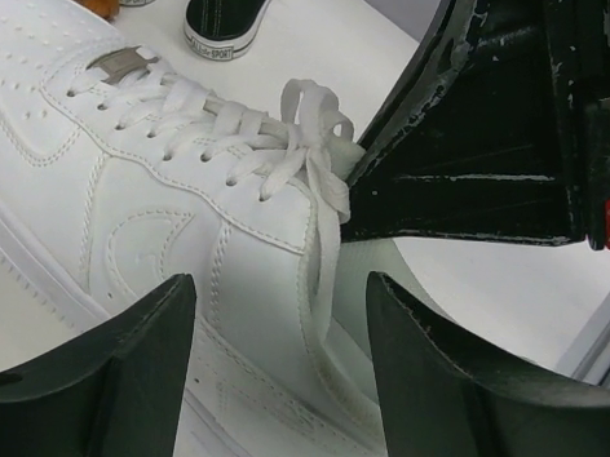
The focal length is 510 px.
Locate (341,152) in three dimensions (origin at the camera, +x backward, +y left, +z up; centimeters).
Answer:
(-15.9, -1.1, 2.4)

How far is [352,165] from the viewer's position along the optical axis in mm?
162

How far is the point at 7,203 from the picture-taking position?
0.182m

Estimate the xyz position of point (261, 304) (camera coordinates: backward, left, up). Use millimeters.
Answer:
(-144, 13, -22)

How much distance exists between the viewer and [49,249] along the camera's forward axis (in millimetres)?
178

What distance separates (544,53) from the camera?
0.372 feet

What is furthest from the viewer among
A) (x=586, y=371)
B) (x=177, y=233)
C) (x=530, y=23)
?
(x=586, y=371)

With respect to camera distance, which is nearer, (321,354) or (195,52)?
(321,354)

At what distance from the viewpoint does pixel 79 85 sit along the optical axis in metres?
0.182

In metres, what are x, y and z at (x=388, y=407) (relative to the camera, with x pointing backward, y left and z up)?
(-0.124, -0.020, -0.043)

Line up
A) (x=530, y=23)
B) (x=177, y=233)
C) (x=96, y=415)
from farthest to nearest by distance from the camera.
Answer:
(x=177, y=233), (x=530, y=23), (x=96, y=415)

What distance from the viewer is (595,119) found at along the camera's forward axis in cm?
11.3

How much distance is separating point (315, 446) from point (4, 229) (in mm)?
137

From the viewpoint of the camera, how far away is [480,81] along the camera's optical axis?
12.8 cm

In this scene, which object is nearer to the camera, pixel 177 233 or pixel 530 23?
pixel 530 23

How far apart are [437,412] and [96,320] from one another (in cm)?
13.1

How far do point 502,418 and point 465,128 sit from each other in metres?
0.094

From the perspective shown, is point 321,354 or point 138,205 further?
point 138,205

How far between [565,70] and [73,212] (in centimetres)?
15.5

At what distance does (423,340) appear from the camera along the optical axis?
3.71 inches

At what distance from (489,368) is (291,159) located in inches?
3.56

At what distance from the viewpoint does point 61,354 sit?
8.5 centimetres

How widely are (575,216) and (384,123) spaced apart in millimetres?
60
